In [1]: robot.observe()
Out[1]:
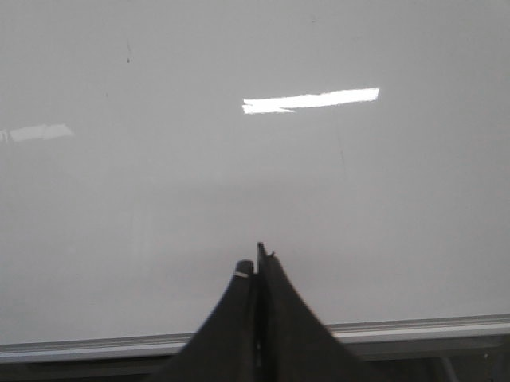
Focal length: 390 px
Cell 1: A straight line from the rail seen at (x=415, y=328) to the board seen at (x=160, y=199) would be 257 mm long.
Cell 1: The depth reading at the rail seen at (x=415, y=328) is 358 mm.
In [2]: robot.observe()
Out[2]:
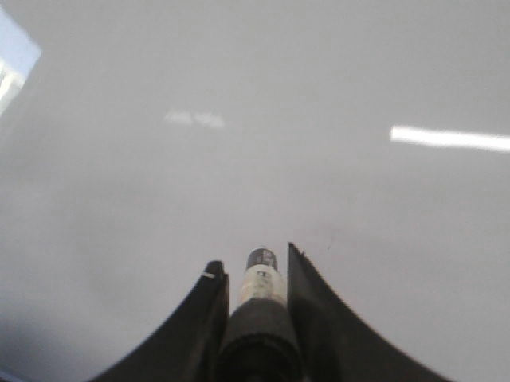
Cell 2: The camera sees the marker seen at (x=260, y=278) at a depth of 99 mm.
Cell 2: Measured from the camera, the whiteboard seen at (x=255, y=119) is 394 mm away.
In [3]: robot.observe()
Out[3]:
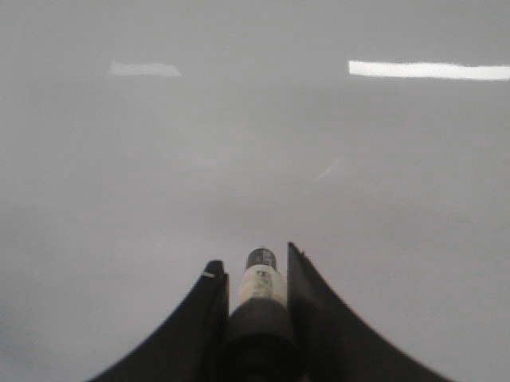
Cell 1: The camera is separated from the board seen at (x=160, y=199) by 352 mm.
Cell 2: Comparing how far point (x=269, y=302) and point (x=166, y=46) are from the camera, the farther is point (x=166, y=46).
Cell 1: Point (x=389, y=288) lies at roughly 352 mm from the camera.
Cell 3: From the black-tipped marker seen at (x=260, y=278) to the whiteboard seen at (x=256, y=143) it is 176 mm.
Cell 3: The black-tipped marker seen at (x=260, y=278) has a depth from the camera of 99 mm.
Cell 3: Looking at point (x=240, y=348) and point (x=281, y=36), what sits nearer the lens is point (x=240, y=348).
